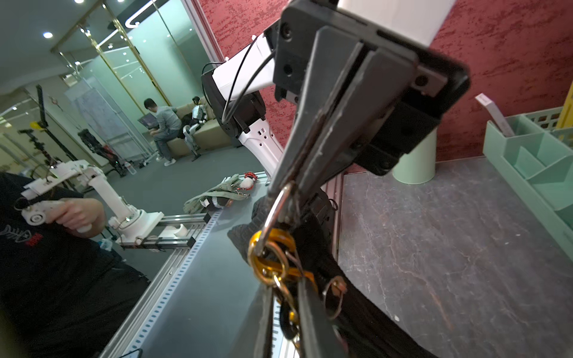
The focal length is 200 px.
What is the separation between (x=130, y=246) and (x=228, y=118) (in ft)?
2.675

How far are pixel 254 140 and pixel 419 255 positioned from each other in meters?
0.411

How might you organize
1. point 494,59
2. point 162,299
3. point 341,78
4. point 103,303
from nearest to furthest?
point 341,78 < point 494,59 < point 162,299 < point 103,303

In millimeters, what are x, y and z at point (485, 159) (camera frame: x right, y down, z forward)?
(542, -40, 536)

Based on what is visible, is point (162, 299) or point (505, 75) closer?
point (505, 75)

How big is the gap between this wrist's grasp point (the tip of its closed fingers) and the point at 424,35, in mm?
131

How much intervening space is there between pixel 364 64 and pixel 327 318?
0.094 m

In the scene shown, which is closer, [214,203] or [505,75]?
[505,75]

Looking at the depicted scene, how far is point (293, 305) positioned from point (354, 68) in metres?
0.098

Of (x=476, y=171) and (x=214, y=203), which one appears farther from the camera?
(x=214, y=203)

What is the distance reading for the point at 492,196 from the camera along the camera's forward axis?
0.454m

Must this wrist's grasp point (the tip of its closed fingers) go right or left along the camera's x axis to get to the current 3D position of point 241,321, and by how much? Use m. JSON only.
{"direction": "left", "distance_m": 0.095}

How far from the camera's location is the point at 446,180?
530 mm

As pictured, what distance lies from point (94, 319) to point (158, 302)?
12.22 inches

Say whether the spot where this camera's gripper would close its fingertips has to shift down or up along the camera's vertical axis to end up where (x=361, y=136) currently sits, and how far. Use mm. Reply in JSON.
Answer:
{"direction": "up", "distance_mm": 71}

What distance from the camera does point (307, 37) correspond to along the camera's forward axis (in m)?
0.104

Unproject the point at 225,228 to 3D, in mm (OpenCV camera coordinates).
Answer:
(-207, 179, 723)

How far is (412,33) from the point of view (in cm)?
9.7

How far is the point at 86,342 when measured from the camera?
0.664m

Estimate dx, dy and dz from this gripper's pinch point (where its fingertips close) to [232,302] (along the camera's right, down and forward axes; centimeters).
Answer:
(-12.6, 24.5, 40.4)

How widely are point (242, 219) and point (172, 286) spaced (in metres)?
0.280

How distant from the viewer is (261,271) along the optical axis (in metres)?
0.086

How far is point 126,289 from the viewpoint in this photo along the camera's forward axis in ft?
2.530

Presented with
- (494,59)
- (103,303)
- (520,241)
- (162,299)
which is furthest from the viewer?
(103,303)

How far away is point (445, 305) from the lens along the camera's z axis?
0.347m

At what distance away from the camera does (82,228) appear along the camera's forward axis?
67.3 cm

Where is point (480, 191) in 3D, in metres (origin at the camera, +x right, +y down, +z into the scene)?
(0.468, 0.035, 0.475)
